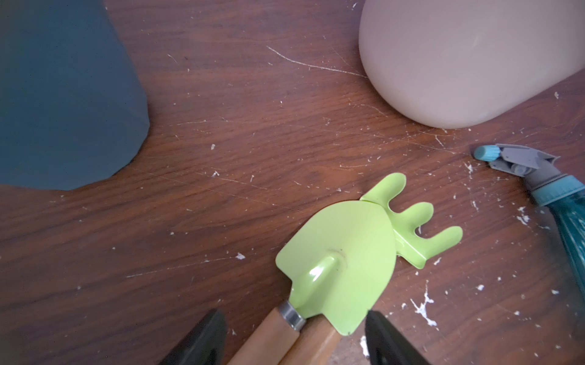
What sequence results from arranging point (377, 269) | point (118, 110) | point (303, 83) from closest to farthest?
point (118, 110) < point (377, 269) < point (303, 83)

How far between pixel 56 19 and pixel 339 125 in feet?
0.606

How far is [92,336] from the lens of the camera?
13.3 centimetres

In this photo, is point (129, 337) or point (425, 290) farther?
point (425, 290)

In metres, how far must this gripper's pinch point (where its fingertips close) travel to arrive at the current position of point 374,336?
0.035

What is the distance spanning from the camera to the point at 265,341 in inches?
5.09

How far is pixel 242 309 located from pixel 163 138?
0.473ft

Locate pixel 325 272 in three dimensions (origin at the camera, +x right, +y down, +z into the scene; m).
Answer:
(0.023, 0.050, 0.144)

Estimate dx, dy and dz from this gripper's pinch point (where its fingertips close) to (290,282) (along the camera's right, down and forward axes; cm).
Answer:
(-0.2, 1.2, 6.4)

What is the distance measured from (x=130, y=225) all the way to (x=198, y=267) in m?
0.058

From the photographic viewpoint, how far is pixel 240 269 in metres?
0.156

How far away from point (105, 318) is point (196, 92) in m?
0.177

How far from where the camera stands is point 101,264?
0.144 metres

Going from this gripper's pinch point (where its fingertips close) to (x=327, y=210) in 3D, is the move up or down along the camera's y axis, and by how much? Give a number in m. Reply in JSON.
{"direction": "up", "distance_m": 0.039}

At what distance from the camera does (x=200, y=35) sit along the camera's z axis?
0.206 m

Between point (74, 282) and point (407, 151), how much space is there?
0.290 metres

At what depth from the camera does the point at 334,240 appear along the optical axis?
155 millimetres

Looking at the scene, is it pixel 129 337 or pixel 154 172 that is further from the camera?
pixel 154 172

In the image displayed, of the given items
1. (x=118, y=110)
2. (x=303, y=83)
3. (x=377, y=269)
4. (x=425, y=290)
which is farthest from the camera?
(x=303, y=83)

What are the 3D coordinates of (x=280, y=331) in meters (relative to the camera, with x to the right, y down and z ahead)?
(-0.008, 0.080, 0.131)

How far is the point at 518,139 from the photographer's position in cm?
23.7

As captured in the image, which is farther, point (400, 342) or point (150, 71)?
point (150, 71)

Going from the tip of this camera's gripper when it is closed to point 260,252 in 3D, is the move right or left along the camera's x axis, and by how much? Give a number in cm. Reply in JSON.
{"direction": "left", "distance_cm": 2.5}

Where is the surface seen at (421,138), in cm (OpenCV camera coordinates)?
(13.4, -5.7, 21.4)

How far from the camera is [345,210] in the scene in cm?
16.7

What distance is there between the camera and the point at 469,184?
0.209 meters

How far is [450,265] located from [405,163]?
0.310 feet
